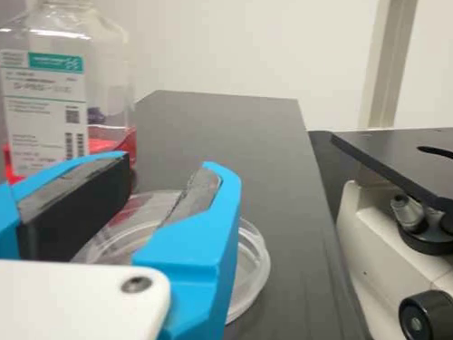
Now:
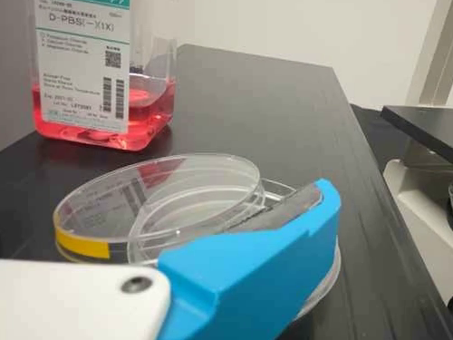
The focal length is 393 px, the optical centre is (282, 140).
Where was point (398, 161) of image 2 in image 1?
[353, 182]
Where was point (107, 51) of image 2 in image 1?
[66, 110]
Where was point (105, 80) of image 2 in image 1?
[66, 135]
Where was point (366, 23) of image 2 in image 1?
[331, 54]
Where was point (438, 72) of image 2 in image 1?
[381, 99]
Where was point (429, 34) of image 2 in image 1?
[369, 66]
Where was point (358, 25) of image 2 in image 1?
[324, 57]
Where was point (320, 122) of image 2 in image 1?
[276, 153]
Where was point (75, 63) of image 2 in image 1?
[40, 122]
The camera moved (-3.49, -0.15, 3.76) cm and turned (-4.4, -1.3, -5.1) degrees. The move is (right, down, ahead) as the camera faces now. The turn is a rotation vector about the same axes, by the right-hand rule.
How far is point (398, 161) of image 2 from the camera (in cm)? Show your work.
Match in image 1: (353, 182)
Lens distortion: small
Without the rotation = (353, 182) rotated by (4.4, 1.3, 5.1) degrees = (359, 158)
Disparity in x = 359 - 398 = -39 px
Pixels from centre = 359 - 282 = 77 px
Depth = (focal length * move right - pixels from centre * move ahead) / disparity = (393 * (-3.49) - 77 * 3.76) / (-39) = (-1371.57 - 289.52) / (-39) = -1661.09 / (-39) = 42.6 cm
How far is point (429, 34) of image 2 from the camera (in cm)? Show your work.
Match in image 1: (369, 66)
Lens distortion: small
Without the rotation = (369, 66) rotated by (4.4, 1.3, 5.1) degrees = (388, 42)
Disparity in x = 388 - 429 = -41 px
Pixels from centre = 388 - 282 = 106 px
Depth = (focal length * move right - pixels from centre * move ahead) / disparity = (393 * (-3.49) - 106 * 3.76) / (-41) = (-1371.57 - 398.56) / (-41) = -1770.13 / (-41) = 43.2 cm
